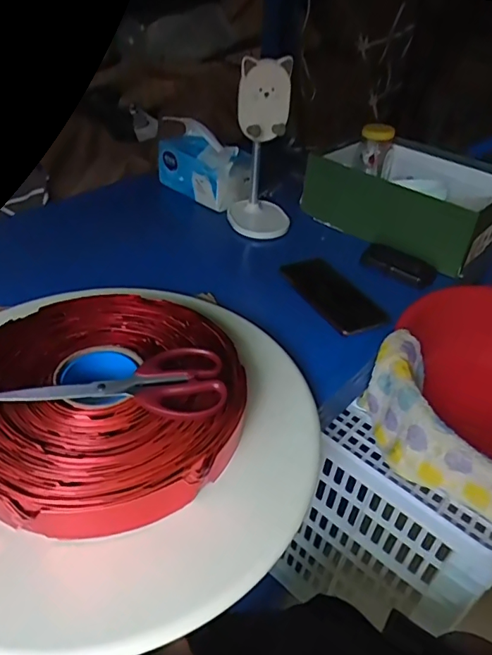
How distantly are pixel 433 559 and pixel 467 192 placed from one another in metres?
0.619

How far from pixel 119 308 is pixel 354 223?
0.471 metres

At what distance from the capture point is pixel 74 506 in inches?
14.09

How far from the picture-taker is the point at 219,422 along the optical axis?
0.420 m

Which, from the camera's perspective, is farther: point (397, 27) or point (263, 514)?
point (397, 27)

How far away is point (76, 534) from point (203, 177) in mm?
645

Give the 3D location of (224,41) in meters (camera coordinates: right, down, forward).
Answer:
(-0.065, -0.858, 1.487)

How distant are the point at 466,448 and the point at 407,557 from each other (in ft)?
0.739

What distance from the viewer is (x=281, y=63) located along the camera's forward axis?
2.384ft

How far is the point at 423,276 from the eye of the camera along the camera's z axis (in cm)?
72.4

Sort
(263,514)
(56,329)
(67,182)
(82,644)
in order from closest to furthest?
(82,644) → (263,514) → (56,329) → (67,182)

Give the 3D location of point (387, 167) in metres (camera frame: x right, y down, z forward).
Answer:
(0.282, -0.319, 0.989)

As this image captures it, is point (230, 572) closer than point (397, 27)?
Yes

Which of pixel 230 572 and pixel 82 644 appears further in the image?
pixel 230 572

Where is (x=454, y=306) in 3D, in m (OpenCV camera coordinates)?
(0.299, -0.030, 0.708)

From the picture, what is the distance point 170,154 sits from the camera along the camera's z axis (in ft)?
2.972

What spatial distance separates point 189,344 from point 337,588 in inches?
19.98

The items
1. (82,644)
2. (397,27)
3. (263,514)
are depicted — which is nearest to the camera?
(82,644)

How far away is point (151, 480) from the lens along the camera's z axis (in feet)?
1.241

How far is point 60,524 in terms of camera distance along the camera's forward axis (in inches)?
15.06

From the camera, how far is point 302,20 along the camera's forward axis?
1.224 metres

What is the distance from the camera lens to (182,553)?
0.378 m

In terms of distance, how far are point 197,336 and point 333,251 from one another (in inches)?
14.45
